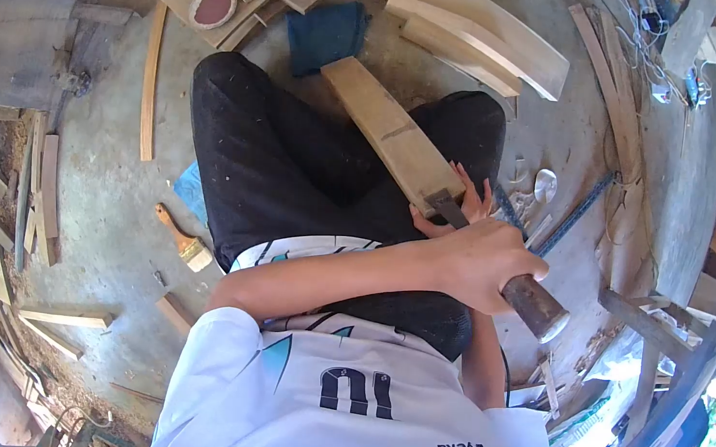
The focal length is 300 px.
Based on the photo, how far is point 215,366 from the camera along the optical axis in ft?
0.737

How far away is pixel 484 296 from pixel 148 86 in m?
0.743

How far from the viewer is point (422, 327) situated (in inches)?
13.07

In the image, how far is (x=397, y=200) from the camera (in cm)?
46.7

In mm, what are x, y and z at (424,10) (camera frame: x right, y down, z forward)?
(139, -417, 468)

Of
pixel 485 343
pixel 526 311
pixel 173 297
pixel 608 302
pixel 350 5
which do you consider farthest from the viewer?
pixel 608 302

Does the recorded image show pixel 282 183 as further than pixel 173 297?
No

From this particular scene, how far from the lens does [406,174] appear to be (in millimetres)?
425

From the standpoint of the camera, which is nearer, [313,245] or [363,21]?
[313,245]

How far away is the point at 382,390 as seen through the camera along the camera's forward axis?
0.298 m

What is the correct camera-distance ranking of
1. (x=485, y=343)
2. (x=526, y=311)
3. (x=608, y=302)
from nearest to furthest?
(x=526, y=311), (x=485, y=343), (x=608, y=302)

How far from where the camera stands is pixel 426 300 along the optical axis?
32.7 cm

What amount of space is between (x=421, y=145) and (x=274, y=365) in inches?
14.19

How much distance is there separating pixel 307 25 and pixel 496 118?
1.335 ft

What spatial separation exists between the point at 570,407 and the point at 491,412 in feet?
4.957

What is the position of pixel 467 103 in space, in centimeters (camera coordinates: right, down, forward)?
(20.0, -21.2, 47.8)

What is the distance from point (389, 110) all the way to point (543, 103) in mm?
501

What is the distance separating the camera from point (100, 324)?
1.995 ft

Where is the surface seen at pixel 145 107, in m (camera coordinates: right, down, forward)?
(-0.480, -0.259, 0.512)

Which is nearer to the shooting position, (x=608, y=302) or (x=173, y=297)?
(x=173, y=297)

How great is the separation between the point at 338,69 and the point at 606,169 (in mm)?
891

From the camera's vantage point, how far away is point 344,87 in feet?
1.620

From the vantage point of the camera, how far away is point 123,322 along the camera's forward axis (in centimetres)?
66.5
